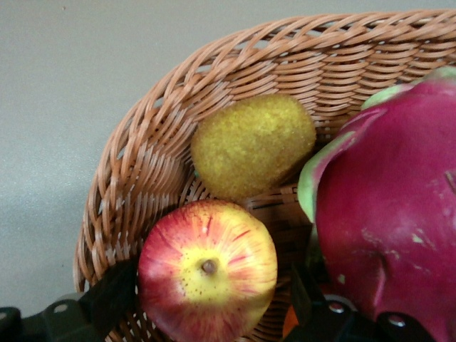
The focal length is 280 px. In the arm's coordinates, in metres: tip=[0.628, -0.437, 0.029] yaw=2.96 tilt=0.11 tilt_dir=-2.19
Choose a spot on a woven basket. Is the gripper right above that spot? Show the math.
Woven basket: pixel (330, 60)
Spot straight below the gripper: (212, 278)
Error right in the image ~ 0.065 m
Error up in the image ~ 0.122 m
Image right, in the arm's axes = (cos(yaw), sin(yaw)) = (cos(2.96), sin(2.96)) = (-0.984, 0.181)
Image up, in the arm's axes = (-sin(yaw), cos(yaw)) = (-0.181, -0.984)
Move = error right * image right + error up * image up = 0.065 * (-0.984, 0.181) + 0.122 * (-0.181, -0.984) = (-0.086, -0.108) m
Goal = tip + move = (0.628, -0.437) + (-0.086, -0.108) = (0.542, -0.545) m
Length of the move = sqrt((-0.086)**2 + (-0.108)**2) = 0.138 m
Lined up (within 0.02 m)? 0.138 >= 0.02, so no
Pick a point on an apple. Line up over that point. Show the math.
Apple: pixel (208, 265)
Spot straight below the gripper: (212, 278)
Error right in the image ~ -0.001 m
Error up in the image ~ 0.018 m
Image right, in the arm's axes = (cos(yaw), sin(yaw)) = (cos(2.96), sin(2.96)) = (-0.984, 0.181)
Image up, in the arm's axes = (-sin(yaw), cos(yaw)) = (-0.181, -0.984)
Move = error right * image right + error up * image up = -0.001 * (-0.984, 0.181) + 0.018 * (-0.181, -0.984) = (-0.002, -0.018) m
Goal = tip + move = (0.628, -0.437) + (-0.002, -0.018) = (0.626, -0.455) m
Length of the move = sqrt((-0.002)**2 + (-0.018)**2) = 0.018 m
Lined up to begin with (within 0.02 m)? 0.018 < 0.02, so yes
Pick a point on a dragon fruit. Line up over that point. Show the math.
Dragon fruit: pixel (377, 189)
Spot straight below the gripper: (212, 278)
Error right in the image ~ 0.064 m
Error up in the image ~ 0.054 m
Image right, in the arm's axes = (cos(yaw), sin(yaw)) = (cos(2.96), sin(2.96)) = (-0.984, 0.181)
Image up, in the arm's axes = (-sin(yaw), cos(yaw)) = (-0.181, -0.984)
Move = error right * image right + error up * image up = 0.064 * (-0.984, 0.181) + 0.054 * (-0.181, -0.984) = (-0.073, -0.042) m
Goal = tip + move = (0.628, -0.437) + (-0.073, -0.042) = (0.555, -0.479) m
Length of the move = sqrt((-0.073)**2 + (-0.042)**2) = 0.084 m
Lined up to begin with (within 0.02 m)? 0.084 >= 0.02, so no
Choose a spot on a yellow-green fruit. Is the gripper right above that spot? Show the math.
Yellow-green fruit: pixel (257, 142)
Spot straight below the gripper: (212, 278)
Error right in the image ~ 0.024 m
Error up in the image ~ 0.077 m
Image right, in the arm's axes = (cos(yaw), sin(yaw)) = (cos(2.96), sin(2.96)) = (-0.984, 0.181)
Image up, in the arm's axes = (-sin(yaw), cos(yaw)) = (-0.181, -0.984)
Move = error right * image right + error up * image up = 0.024 * (-0.984, 0.181) + 0.077 * (-0.181, -0.984) = (-0.038, -0.071) m
Goal = tip + move = (0.628, -0.437) + (-0.038, -0.071) = (0.590, -0.508) m
Length of the move = sqrt((-0.038)**2 + (-0.071)**2) = 0.081 m
Lined up (within 0.02 m)? 0.081 >= 0.02, so no
